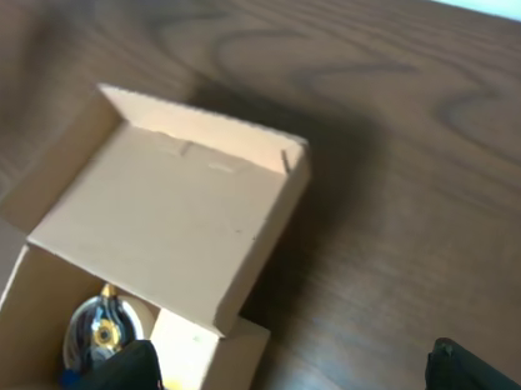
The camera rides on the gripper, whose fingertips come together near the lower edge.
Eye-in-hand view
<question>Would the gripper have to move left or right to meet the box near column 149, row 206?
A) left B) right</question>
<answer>A) left</answer>
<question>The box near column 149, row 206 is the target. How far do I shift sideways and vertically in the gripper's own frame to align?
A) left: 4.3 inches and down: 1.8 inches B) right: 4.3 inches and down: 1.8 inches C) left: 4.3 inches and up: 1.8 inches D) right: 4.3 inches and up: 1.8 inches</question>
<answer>A) left: 4.3 inches and down: 1.8 inches</answer>
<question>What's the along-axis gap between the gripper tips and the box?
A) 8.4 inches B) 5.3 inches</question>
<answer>A) 8.4 inches</answer>
